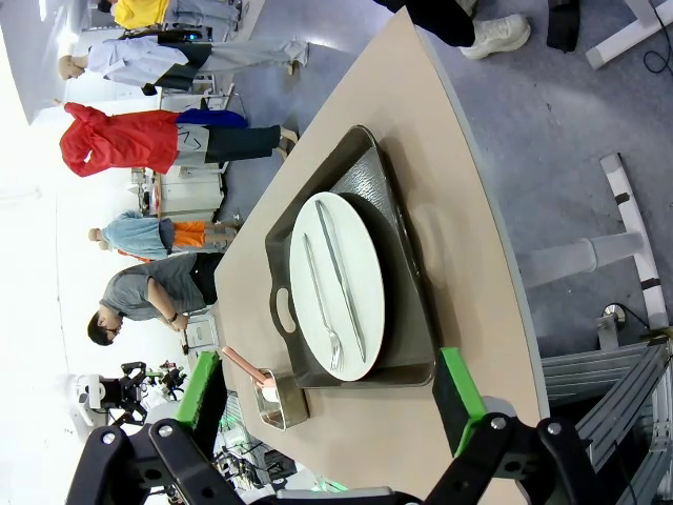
[request] Estimate depth: the spot at pixel [41, 93]. (in inches) No need to be exact.
[reply] 129
[request] Where in the image can you see the plate?
[reply] [337, 285]
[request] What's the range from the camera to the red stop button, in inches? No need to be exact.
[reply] Not visible.
